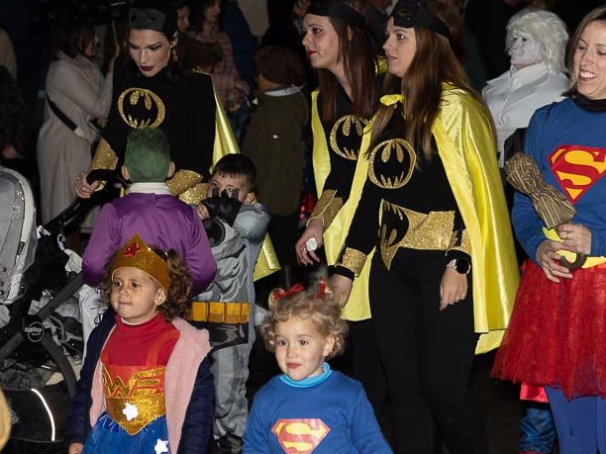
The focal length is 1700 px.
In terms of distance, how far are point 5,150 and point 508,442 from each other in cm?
448

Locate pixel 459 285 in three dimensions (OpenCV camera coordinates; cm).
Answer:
(56, 21, 611)

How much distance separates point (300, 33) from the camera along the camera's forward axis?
487 inches

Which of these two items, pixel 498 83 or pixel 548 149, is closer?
pixel 548 149

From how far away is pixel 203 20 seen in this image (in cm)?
1151

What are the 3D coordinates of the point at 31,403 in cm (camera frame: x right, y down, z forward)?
(-120, 78, 764)

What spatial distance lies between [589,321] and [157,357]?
1.48 m

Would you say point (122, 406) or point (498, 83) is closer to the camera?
point (122, 406)

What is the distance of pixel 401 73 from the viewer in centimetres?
635

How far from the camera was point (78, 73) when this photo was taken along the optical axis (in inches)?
442

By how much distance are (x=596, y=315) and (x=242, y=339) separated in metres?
2.05

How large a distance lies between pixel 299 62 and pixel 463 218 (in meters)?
3.97

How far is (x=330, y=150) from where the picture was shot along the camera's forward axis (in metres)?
6.62

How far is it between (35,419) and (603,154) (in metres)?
3.17

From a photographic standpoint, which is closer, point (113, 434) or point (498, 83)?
point (113, 434)

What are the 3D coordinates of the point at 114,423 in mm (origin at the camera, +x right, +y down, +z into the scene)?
(-640, 669, 5863)

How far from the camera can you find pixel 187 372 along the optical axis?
5905 millimetres

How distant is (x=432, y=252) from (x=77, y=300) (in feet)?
6.61

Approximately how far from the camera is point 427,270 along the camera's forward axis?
6.23 meters

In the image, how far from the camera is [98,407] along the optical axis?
5.93 meters

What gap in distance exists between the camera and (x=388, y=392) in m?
6.50
